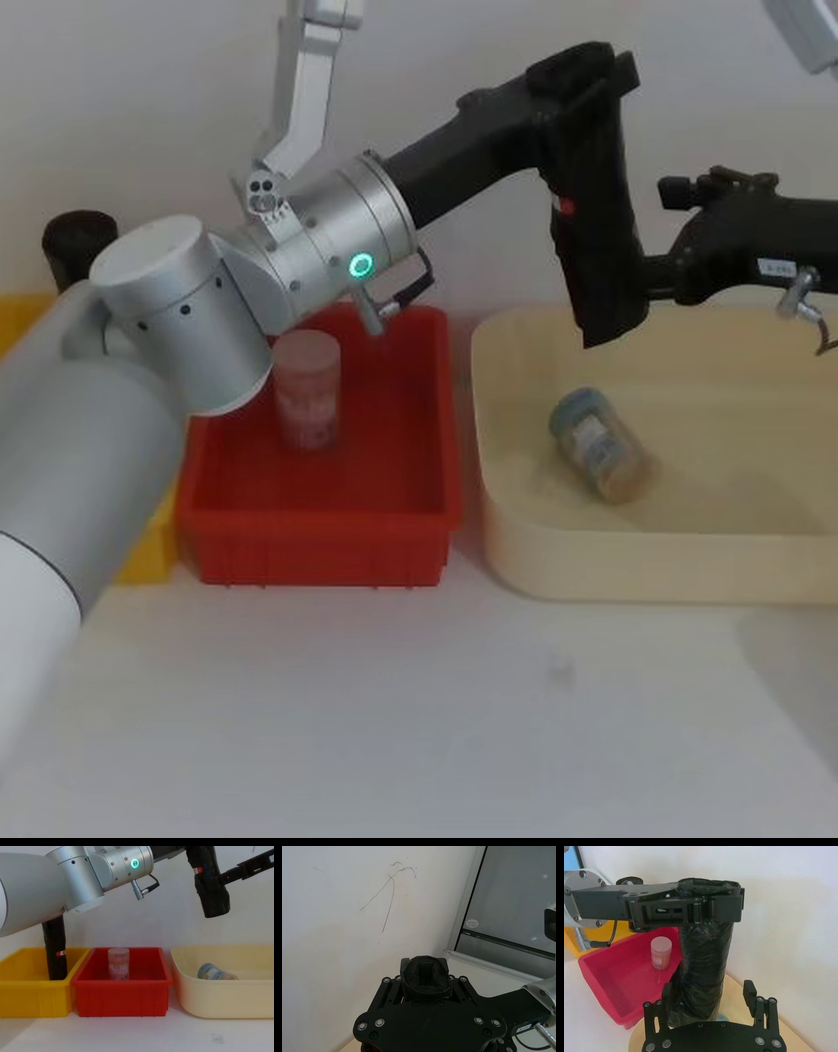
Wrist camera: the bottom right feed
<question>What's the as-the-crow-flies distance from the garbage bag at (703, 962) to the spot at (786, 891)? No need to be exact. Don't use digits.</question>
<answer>Nineteen centimetres</answer>
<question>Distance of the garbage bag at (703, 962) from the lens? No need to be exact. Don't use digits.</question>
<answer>Fourteen centimetres</answer>
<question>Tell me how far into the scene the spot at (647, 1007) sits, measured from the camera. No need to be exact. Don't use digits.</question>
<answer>Fourteen centimetres</answer>
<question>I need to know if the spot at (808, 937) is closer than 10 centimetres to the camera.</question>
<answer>No</answer>
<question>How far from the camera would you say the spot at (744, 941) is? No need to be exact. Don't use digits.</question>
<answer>Thirty-four centimetres</answer>
